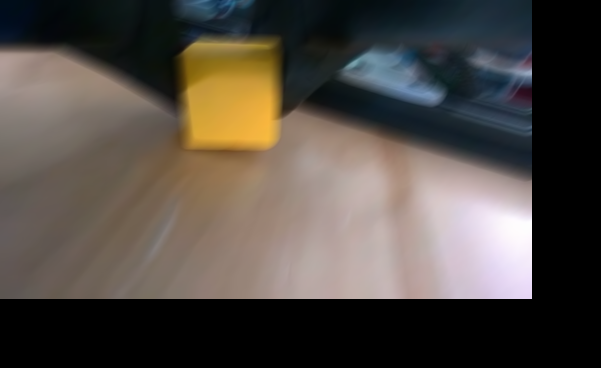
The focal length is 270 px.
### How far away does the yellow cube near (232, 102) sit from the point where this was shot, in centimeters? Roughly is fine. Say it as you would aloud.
eight centimetres

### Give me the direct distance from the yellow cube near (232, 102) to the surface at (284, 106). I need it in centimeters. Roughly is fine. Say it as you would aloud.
two centimetres

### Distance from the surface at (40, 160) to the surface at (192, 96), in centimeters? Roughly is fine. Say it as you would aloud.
four centimetres

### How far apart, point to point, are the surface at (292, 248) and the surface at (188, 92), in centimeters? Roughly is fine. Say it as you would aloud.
five centimetres

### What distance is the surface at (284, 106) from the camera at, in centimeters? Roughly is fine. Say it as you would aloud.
ten centimetres

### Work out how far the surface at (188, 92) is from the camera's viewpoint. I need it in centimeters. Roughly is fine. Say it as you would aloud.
eight centimetres

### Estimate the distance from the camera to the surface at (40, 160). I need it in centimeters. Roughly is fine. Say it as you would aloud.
seven centimetres

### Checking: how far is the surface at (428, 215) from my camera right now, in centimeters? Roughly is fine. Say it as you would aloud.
eight centimetres

